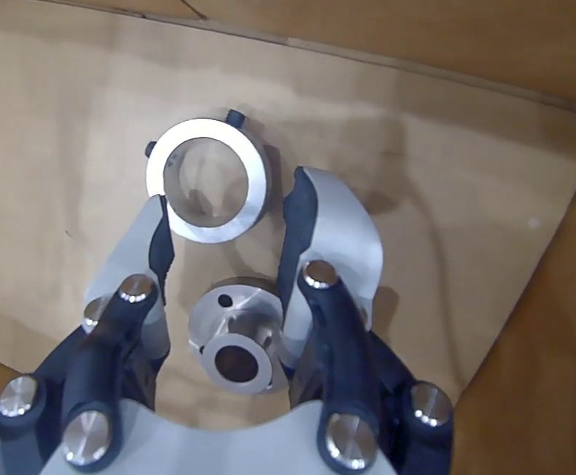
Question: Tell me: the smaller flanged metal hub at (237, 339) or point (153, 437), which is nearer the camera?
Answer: Point (153, 437)

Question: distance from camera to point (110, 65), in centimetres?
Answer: Roughly 12.8 centimetres

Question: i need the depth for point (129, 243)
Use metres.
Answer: Roughly 0.095 metres

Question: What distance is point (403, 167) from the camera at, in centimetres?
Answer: Roughly 13.4 centimetres

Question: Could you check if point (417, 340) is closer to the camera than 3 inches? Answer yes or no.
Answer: No

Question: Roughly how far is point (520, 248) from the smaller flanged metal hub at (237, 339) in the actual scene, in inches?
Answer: Roughly 4.4 inches

